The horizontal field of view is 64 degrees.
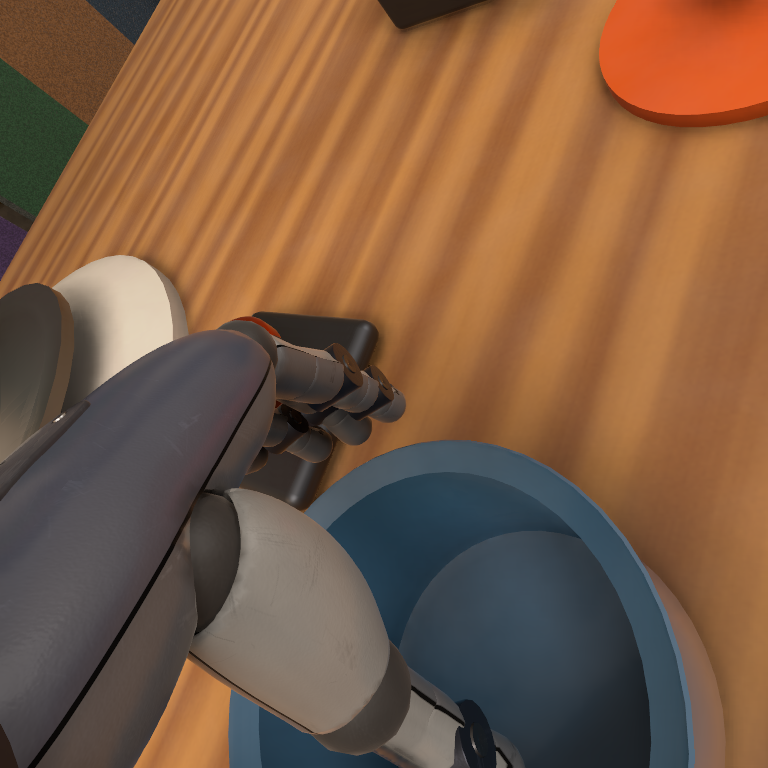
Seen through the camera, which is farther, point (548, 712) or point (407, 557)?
point (407, 557)

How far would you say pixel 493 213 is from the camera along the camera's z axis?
1.079ft

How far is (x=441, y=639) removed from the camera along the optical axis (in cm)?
24.3

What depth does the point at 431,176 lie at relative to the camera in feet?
1.224

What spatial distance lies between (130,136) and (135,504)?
2.596 ft

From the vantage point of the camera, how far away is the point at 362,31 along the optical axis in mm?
504

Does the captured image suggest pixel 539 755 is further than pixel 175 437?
Yes

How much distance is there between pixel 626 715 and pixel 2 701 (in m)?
0.192

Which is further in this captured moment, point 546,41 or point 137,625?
point 546,41

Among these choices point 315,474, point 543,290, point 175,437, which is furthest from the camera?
point 315,474

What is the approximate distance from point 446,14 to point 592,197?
23.0 centimetres

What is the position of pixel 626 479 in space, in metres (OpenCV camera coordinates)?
(0.092, 0.036, 0.230)

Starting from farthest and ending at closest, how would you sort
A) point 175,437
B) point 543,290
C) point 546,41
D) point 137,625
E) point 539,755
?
point 546,41 > point 543,290 > point 539,755 > point 175,437 > point 137,625

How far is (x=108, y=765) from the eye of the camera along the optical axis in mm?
71

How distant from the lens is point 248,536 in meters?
0.095

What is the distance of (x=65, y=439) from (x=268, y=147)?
475mm

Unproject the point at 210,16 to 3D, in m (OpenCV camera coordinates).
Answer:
(-0.217, -0.459, 0.759)

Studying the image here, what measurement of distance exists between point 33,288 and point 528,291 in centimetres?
44.2

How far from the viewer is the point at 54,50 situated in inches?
54.22

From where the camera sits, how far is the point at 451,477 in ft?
0.621

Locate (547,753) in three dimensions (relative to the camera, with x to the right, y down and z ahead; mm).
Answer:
(55, 124, 205)

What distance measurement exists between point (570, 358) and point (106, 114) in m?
0.841

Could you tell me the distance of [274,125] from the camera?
0.529m
